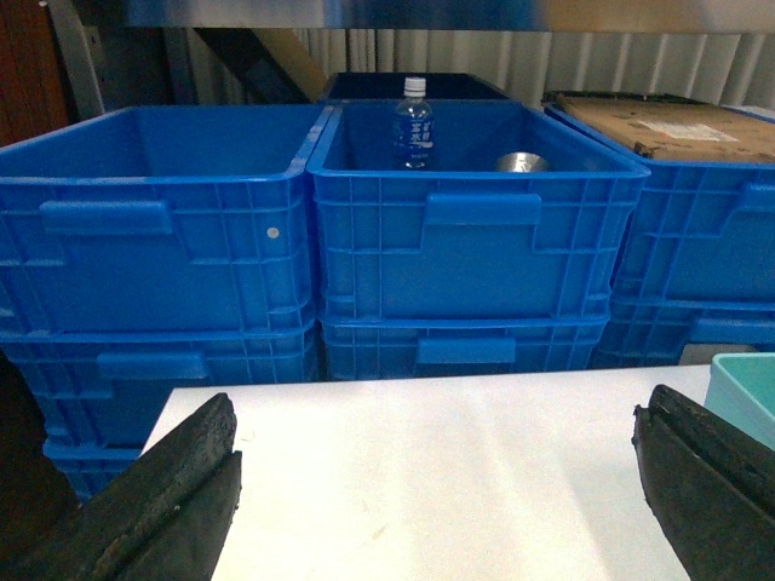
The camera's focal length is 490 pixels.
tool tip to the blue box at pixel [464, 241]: 380 mm
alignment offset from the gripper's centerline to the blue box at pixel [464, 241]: right 59 mm, down 116 mm
